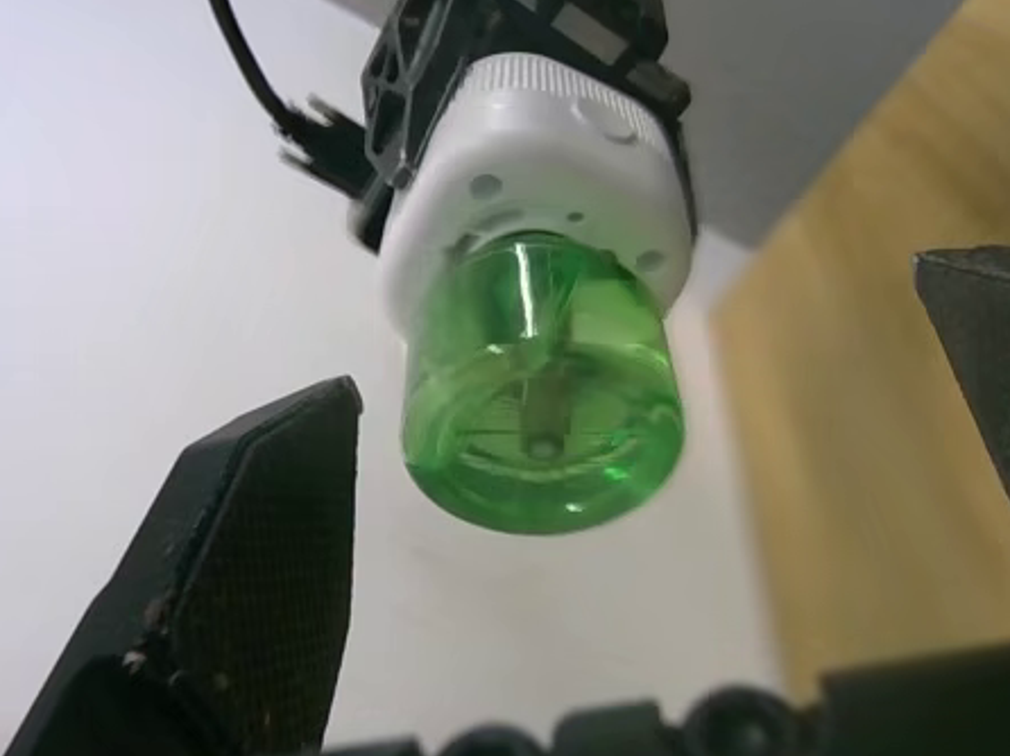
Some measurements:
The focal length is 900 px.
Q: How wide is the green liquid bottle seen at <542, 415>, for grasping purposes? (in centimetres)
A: Maybe 4.2 centimetres.
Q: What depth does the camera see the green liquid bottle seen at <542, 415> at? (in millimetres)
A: About 135 millimetres.
